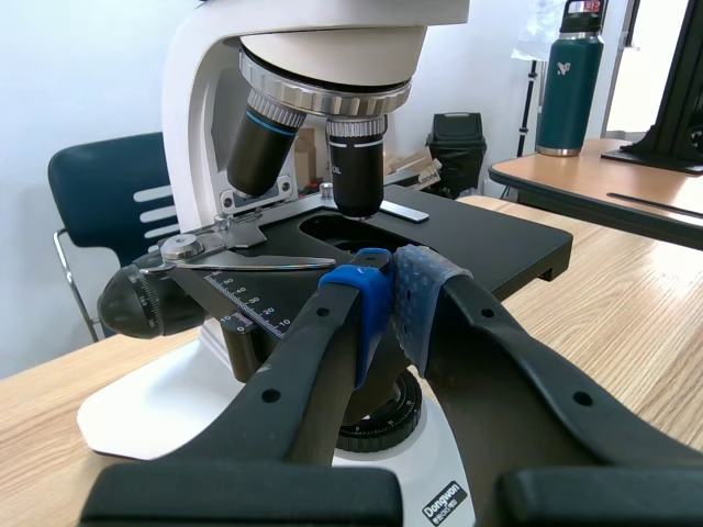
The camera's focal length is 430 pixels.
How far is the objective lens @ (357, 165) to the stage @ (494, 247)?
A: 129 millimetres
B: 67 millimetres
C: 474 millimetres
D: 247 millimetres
B

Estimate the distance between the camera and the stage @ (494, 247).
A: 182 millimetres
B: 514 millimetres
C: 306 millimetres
A

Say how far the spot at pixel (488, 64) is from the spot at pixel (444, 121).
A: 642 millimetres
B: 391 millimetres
B

